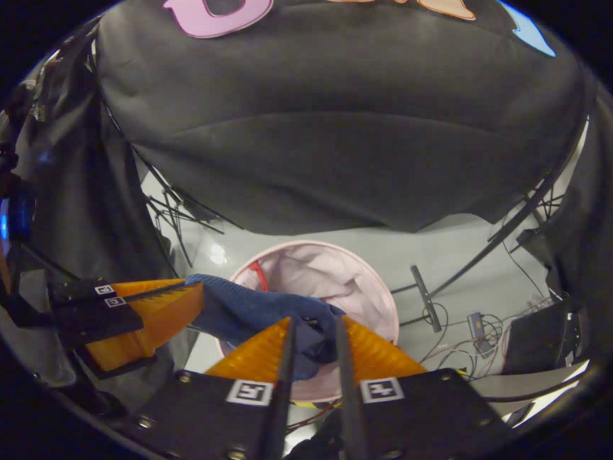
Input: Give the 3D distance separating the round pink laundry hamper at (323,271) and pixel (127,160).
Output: ~0.774 m.
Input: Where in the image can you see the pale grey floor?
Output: (462,253)
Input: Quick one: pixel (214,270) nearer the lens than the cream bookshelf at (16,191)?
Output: This photo doesn't show any cream bookshelf.
